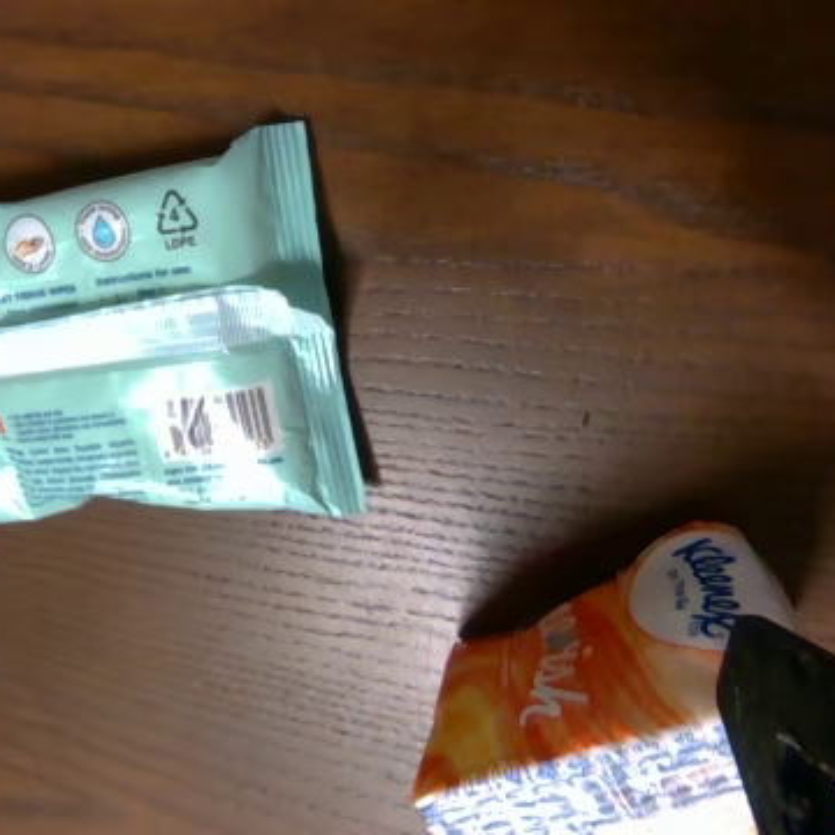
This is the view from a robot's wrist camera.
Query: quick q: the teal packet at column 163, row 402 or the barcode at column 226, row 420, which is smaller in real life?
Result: barcode
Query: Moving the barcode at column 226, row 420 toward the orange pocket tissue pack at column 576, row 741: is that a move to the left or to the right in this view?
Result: right
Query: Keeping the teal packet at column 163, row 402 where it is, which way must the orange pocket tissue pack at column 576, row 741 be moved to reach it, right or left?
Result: left
